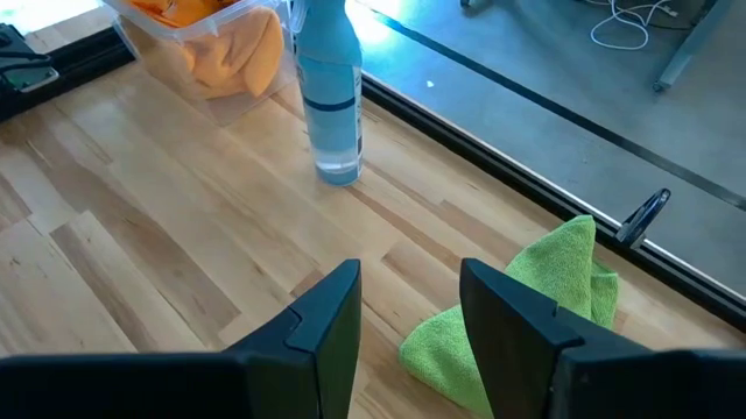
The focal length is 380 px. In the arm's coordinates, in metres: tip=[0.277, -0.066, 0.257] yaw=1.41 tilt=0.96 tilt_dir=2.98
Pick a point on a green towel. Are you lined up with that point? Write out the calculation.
Green towel: at (553, 267)
Where the gripper would land if it went straight down: (391, 403)
Offset right in the picture ~ 0.161 m
Offset up in the picture ~ 0.118 m
Picture right, in the arm's axes = (cos(yaw), sin(yaw)) = (cos(1.41), sin(1.41)) = (0.160, 0.987)
Picture up, in the arm's axes = (-sin(yaw), cos(yaw)) = (-0.987, 0.160)
Move = offset right * picture right + offset up * picture up = 0.161 * (0.160, 0.987) + 0.118 * (-0.987, 0.160) = (-0.091, 0.178) m
New position = tip + move = (0.277, -0.066) + (-0.091, 0.178) = (0.186, 0.112) m
Length of the move = sqrt((-0.091)**2 + 0.178**2) = 0.200 m
Lined up (within 0.02 m)? 0.200 >= 0.02, so no
